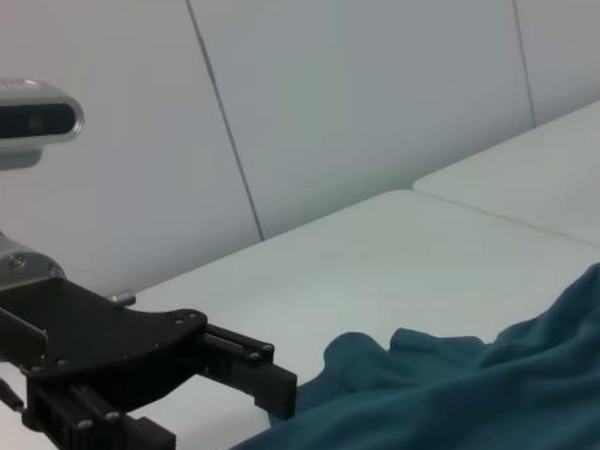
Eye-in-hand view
1. From the camera, how far is pixel (123, 376), in metres?
~0.366m.
2. is pixel (384, 298) nearer to camera compared to pixel (31, 243)
Yes or no?
Yes.
3. What's the distance to pixel (533, 353) from the camera position, in metres?
~0.498m.
4. Does the camera see pixel (219, 197) at a greater distance than pixel (506, 214)? Yes or no?
Yes.
5. what depth is pixel (585, 9) at
Measure in metres.
~0.995m.
